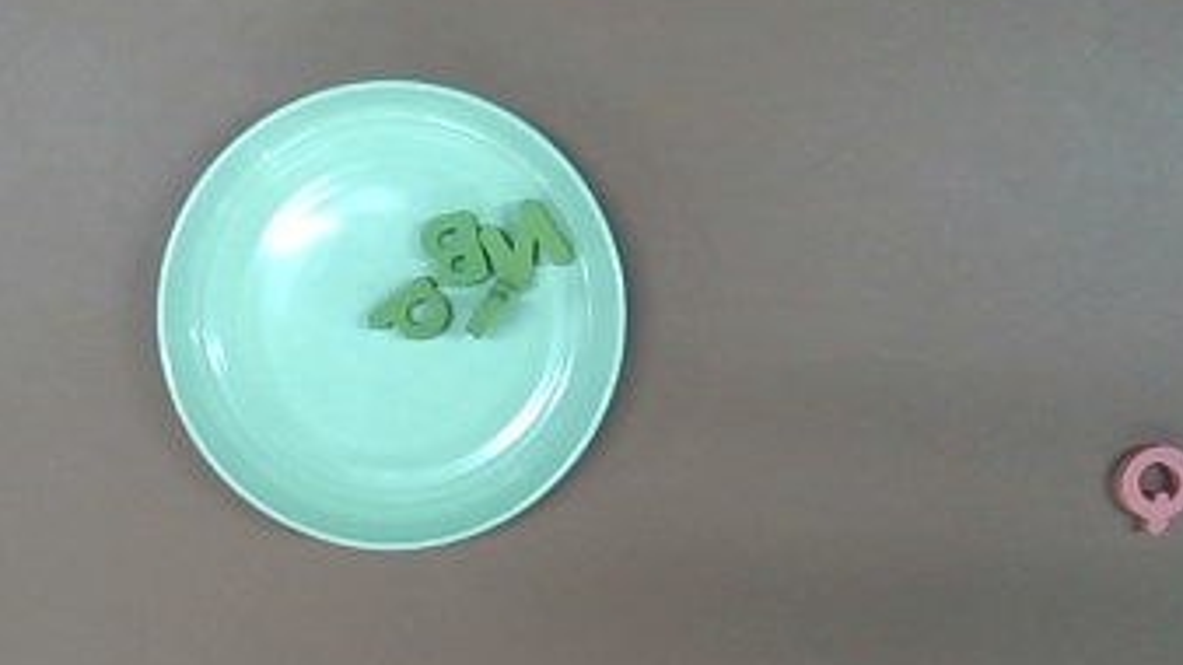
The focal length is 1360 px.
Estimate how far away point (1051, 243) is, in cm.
58.8
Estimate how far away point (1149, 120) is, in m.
0.581
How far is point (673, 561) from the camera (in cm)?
61.2
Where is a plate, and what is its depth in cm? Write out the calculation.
Pixel: (372, 435)
Opposite edges: (159, 315), (624, 315)
Size in pixels = 624 − 159 = 465 px
Real size ≈ 19.9 cm
Depth = focal length × real size / size in pixels = 1360 × 19.9 / 465 = 58.2 cm
